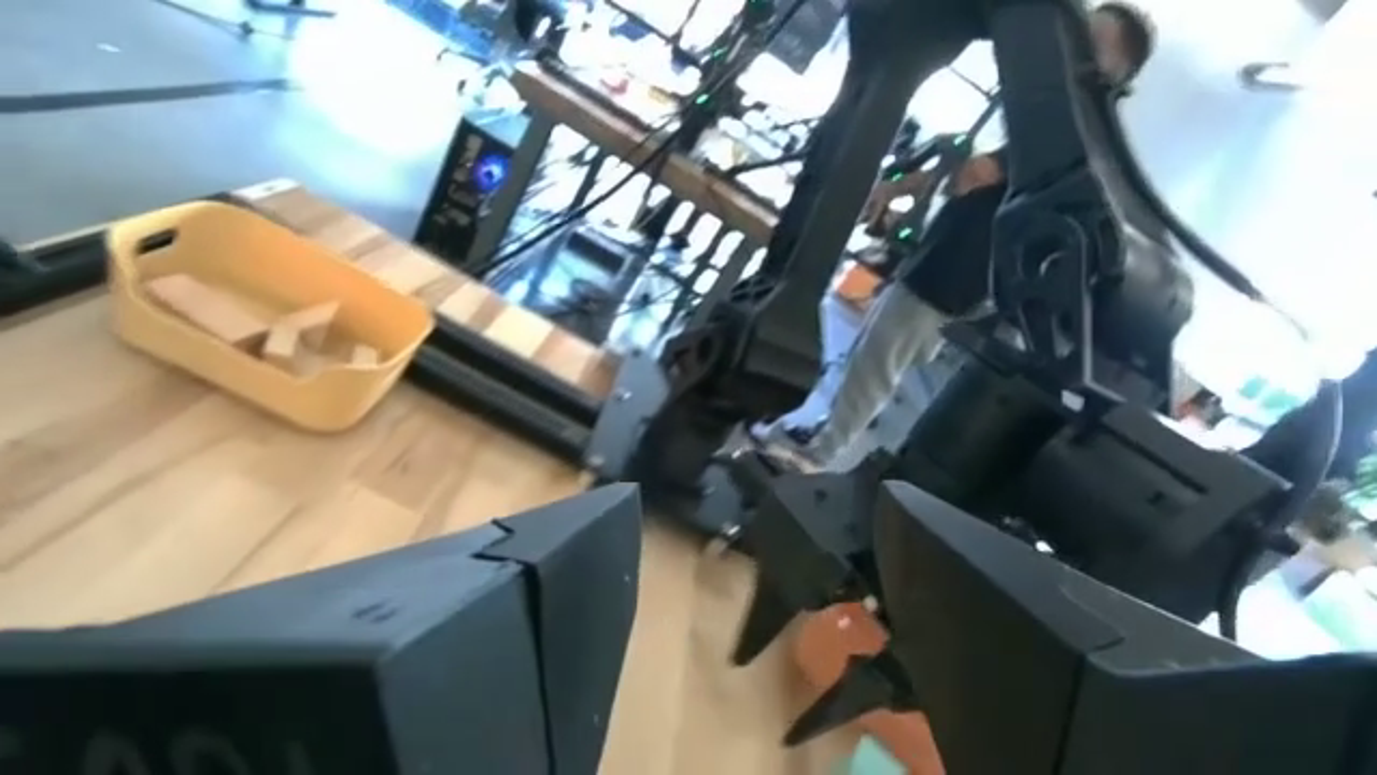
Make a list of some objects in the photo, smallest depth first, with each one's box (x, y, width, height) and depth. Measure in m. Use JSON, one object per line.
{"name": "wooden workbench", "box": [0, 181, 848, 594], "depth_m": 0.317}
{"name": "wooden block", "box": [144, 273, 125, 78], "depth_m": 0.389}
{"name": "wooden block", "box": [260, 323, 41, 47], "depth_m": 0.396}
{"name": "wooden block", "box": [275, 301, 65, 48], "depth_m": 0.420}
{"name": "yellow plastic basket", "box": [108, 202, 327, 231], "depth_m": 0.430}
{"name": "wooden workbench", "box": [510, 62, 267, 183], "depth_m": 1.553}
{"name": "black computer tower", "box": [415, 112, 114, 157], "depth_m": 2.267}

